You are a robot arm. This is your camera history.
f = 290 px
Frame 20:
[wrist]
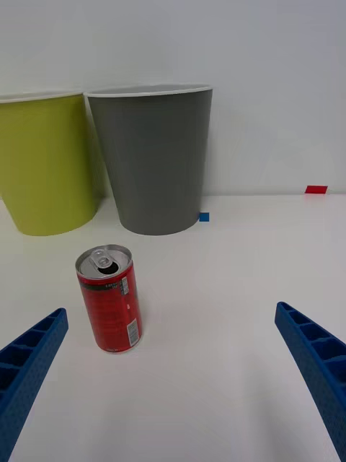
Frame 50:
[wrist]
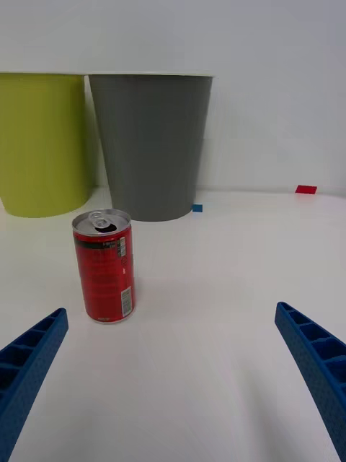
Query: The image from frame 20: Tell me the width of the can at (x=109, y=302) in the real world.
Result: The can at (x=109, y=302) has a width of 2.0in.
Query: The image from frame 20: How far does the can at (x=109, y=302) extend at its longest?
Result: In the real world, the longest dimension of the can at (x=109, y=302) is about 4.3in.
